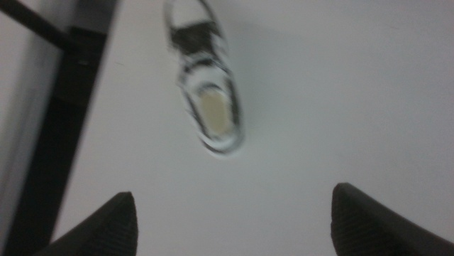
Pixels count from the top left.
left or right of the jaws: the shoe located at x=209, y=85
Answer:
left
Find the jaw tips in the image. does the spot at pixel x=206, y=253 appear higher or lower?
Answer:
lower
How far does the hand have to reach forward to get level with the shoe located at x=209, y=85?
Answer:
18.5 cm
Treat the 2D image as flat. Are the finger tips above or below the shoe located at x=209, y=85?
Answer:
below
